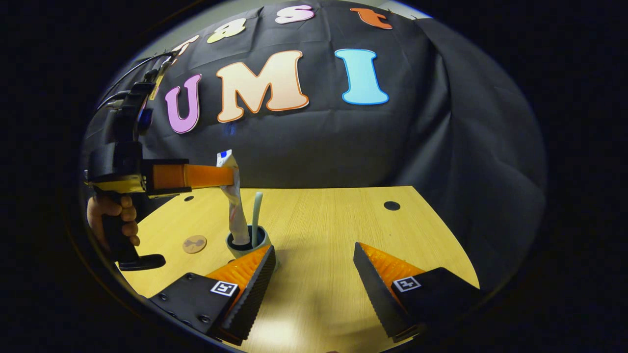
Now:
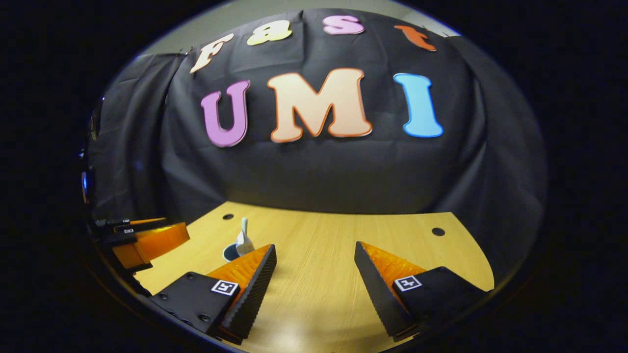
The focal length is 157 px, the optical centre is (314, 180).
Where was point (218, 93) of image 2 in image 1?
[177, 87]
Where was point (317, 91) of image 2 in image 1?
[257, 74]
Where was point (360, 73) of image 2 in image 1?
[299, 53]
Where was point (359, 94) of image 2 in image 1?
[296, 71]
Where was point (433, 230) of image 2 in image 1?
[386, 204]
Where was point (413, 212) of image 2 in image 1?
[365, 184]
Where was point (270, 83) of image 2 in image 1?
[218, 73]
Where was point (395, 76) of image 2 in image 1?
[336, 52]
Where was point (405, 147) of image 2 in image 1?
[345, 115]
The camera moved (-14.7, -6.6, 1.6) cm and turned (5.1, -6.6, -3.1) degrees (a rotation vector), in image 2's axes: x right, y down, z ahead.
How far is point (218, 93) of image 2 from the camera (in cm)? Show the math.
In image 1: (177, 87)
Lens distortion: too large to triangulate
Depth ~ 47.0 cm
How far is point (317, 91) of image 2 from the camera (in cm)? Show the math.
In image 1: (257, 74)
Lens distortion: too large to triangulate
Depth ~ 47.0 cm
